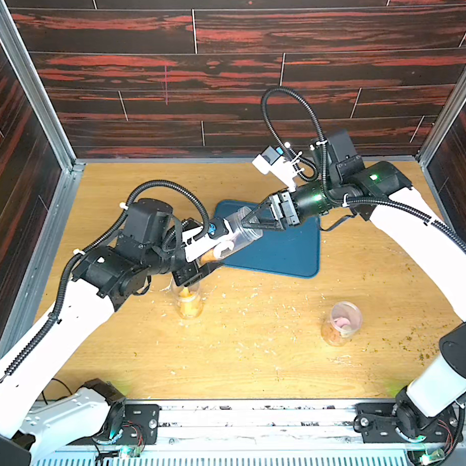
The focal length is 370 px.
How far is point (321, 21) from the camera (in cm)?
88.8
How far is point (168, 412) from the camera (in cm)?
77.6
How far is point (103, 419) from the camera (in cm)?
63.8
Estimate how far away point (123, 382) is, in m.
0.813
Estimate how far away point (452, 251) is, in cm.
47.1
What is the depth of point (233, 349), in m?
0.850
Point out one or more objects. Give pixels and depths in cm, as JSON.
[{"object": "clear jar with pink cookie", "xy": [344, 323], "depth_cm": 83.7}]
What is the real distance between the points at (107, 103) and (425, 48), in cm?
87.1
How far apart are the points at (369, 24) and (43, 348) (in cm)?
93.9
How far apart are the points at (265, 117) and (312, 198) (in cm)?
15.9
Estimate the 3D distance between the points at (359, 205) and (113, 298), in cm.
37.1
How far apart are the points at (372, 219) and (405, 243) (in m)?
0.056
